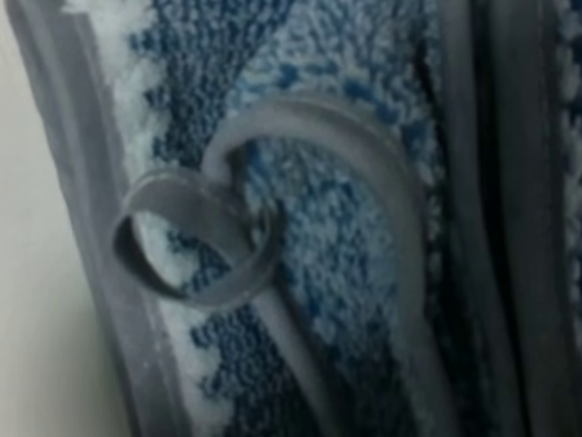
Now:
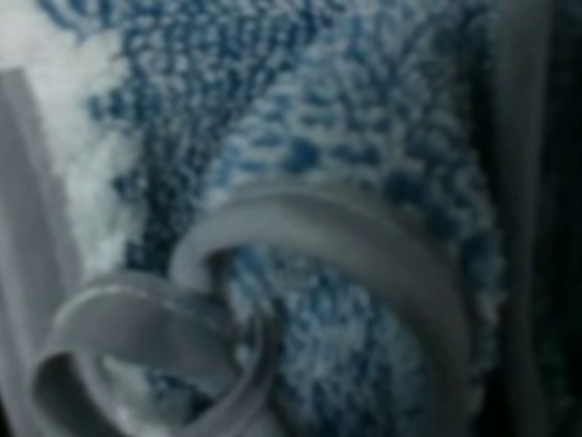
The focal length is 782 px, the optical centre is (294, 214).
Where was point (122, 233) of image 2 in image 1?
[150, 131]
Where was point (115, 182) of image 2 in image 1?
[146, 94]
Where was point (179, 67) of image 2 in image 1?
[192, 17]
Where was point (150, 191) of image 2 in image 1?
[172, 104]
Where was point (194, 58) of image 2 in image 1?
[203, 12]
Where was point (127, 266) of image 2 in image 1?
[154, 155]
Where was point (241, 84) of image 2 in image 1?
[238, 32]
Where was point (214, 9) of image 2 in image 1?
out of view
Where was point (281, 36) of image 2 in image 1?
out of view
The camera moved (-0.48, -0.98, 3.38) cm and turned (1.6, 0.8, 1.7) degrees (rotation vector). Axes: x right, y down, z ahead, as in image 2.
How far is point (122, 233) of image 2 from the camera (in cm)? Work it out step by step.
Same point in image 1: (150, 131)
Lens distortion: small
Corrected for the turn = (150, 131) rotated by (-1.6, -0.8, -1.7) degrees = (137, 157)
Shift in y = 157 − 233 = -76 px
Pixels from centre = 157 − 214 = -57 px
Depth = (focal length × move down − pixels from centre × move ahead) ÷ shift = (782 × (-0.98) − (-57) × 3.38) ÷ (-76) = (-766.36 − (-192.66)) ÷ (-76) = -573.7 ÷ (-76) = 7.5 cm
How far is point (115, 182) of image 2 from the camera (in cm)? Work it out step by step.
Same point in image 1: (146, 94)
Lens distortion: small
Corrected for the turn = (146, 94) rotated by (-1.6, -0.8, -1.7) degrees = (132, 121)
Shift in y = 121 − 182 = -61 px
Pixels from centre = 121 − 214 = -93 px
Depth = (focal length × move down − pixels from centre × move ahead) ÷ shift = (782 × (-0.98) − (-93) × 3.38) ÷ (-61) = (-766.36 − (-314.34)) ÷ (-61) = -452.02 ÷ (-61) = 7.4 cm
